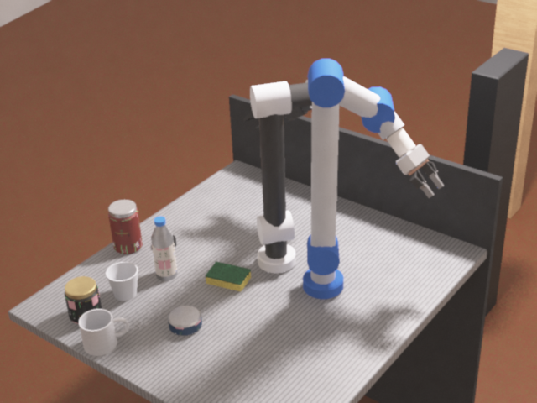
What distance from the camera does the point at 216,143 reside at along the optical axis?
466.1 centimetres

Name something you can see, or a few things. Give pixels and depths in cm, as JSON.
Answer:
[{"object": "bottle", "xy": [164, 251], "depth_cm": 232.5}, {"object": "jar", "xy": [81, 297], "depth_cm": 219.0}]

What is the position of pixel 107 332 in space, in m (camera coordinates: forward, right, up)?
(2.116, -0.390, -0.317)

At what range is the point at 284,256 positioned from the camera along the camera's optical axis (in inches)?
94.08

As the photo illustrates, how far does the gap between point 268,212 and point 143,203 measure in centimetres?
197.1

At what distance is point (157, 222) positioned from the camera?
2.293m

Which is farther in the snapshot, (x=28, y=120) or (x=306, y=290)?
(x=28, y=120)

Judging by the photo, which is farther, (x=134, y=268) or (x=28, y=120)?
(x=28, y=120)

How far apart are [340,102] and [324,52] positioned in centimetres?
367.0

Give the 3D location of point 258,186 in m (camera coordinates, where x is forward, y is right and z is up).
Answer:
(2.771, -0.033, 0.047)

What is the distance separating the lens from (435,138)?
4.608 meters

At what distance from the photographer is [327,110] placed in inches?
79.10

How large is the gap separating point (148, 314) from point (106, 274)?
15.4 cm

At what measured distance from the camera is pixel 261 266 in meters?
2.398

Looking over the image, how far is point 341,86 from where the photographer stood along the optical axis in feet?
6.434

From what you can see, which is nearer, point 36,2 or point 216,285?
point 216,285

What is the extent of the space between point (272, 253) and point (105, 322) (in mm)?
490

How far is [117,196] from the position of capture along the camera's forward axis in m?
4.251
